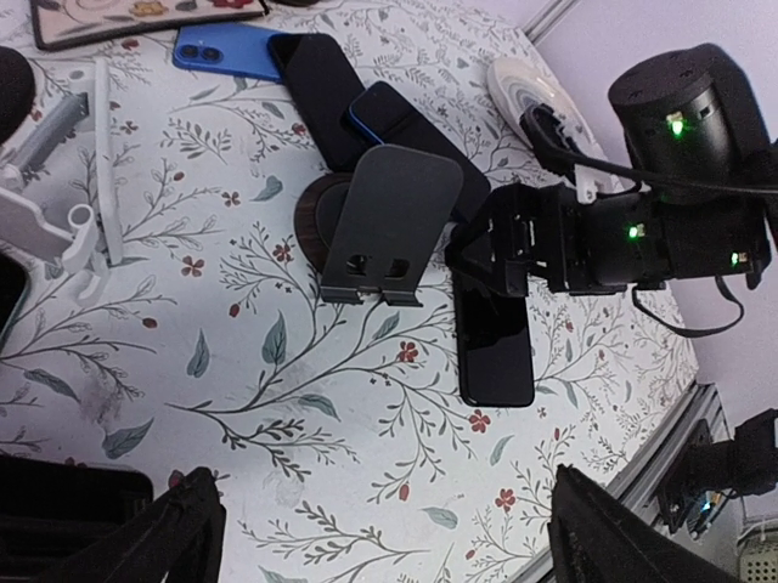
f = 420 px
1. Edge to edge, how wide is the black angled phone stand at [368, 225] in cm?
Close to 9.4 cm.
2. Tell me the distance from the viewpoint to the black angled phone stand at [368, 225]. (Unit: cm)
It's about 23.6 cm away.
